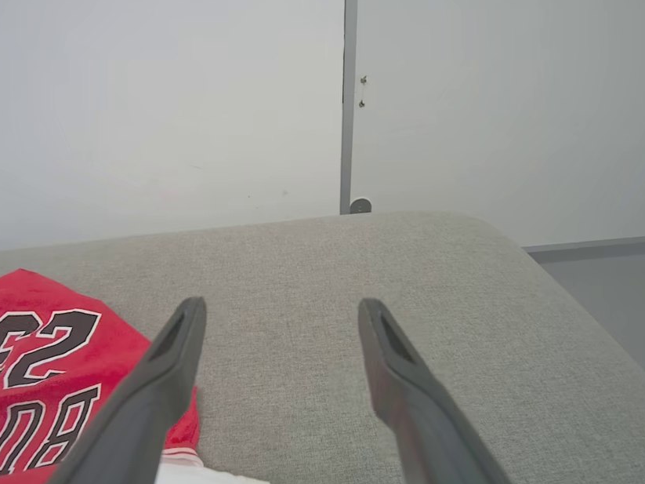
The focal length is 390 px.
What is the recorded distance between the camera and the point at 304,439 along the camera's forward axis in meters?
0.25

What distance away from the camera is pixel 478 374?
0.30 m

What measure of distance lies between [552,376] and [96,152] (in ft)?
2.11

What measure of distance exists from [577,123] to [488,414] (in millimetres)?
709

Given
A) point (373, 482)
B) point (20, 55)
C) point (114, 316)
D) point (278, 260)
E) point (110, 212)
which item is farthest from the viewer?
point (110, 212)

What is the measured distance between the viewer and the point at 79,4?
48.5 centimetres

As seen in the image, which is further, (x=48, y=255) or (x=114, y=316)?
(x=48, y=255)

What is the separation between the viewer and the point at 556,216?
891 millimetres

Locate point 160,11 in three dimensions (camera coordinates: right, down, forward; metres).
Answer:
(-0.215, -0.307, 0.510)

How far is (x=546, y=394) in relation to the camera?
0.949ft

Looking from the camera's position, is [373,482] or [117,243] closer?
[373,482]

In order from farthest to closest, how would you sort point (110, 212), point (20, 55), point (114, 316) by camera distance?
point (110, 212)
point (20, 55)
point (114, 316)

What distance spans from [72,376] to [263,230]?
0.911 ft

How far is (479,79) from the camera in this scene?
0.71 metres

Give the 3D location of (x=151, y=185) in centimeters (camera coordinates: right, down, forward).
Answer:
(-28.5, -9.5, 62.6)

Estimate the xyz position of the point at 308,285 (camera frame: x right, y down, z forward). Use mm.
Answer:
(-14, 42, 373)

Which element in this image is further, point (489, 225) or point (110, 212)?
point (110, 212)

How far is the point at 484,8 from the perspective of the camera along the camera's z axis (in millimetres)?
650

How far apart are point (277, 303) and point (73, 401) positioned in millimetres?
178

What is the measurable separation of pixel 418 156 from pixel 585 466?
0.60m

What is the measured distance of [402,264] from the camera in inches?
16.29

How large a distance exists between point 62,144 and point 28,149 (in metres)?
0.05

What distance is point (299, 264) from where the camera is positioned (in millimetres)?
405
